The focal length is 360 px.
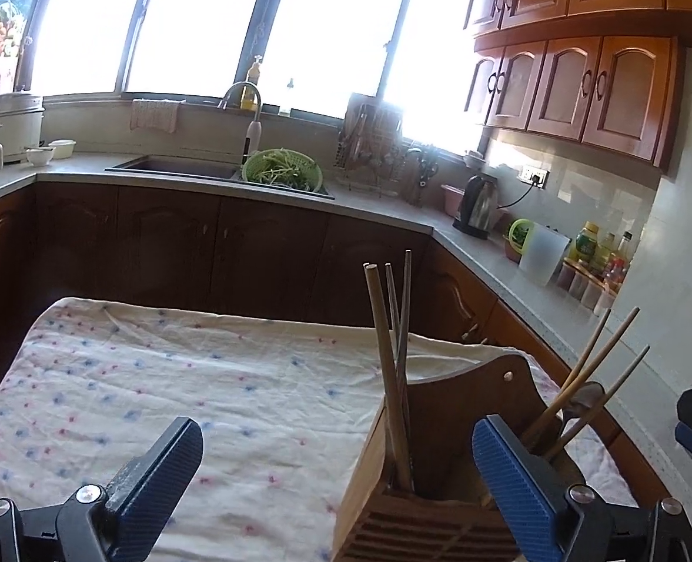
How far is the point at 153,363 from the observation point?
36.3 cm

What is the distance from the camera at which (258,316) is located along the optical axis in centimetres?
126.7

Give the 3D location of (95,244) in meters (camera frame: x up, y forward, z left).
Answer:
(0.148, 1.022, 0.847)

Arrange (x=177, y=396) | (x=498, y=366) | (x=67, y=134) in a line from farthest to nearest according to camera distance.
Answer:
(x=67, y=134) > (x=177, y=396) > (x=498, y=366)

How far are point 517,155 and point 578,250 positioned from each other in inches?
29.89

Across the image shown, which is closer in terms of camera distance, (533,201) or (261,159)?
(261,159)

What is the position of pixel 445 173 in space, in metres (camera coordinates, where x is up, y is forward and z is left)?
(0.526, 1.655, -0.479)

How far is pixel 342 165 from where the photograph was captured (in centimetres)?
146.8

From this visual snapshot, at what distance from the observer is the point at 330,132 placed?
5.084 feet

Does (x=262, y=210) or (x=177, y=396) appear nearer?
(x=177, y=396)

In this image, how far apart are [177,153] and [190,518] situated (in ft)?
5.160

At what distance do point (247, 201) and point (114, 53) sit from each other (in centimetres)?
131.0

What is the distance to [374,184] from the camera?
153.8 cm

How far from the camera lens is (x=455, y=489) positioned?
207mm

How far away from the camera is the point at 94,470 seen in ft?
0.719

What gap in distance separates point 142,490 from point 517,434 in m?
0.236

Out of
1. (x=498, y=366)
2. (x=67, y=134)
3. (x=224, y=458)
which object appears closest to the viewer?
(x=498, y=366)

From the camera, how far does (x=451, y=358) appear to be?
52.0 cm

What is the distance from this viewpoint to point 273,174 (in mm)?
1309

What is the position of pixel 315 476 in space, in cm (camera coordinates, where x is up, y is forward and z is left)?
(-17.5, 29.3, 2.7)

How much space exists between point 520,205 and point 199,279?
141.8 cm

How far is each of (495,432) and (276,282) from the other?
1164 mm

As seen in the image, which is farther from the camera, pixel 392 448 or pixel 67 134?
pixel 67 134
